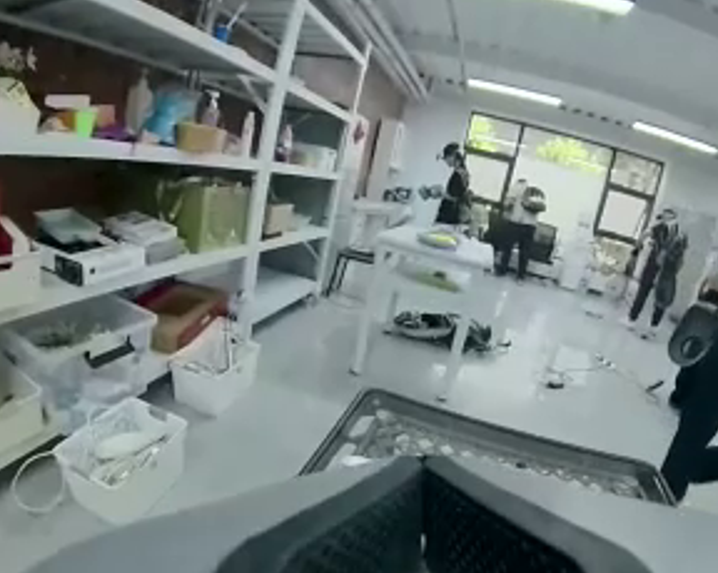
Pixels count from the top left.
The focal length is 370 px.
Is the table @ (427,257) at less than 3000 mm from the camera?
Yes
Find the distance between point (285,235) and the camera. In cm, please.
Maybe 227.5 cm.
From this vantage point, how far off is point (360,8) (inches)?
116.3 in.
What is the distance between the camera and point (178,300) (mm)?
I'd say 1895 mm.
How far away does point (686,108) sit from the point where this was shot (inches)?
The camera is 125.5 in from point (686,108).
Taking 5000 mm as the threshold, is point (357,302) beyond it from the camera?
No
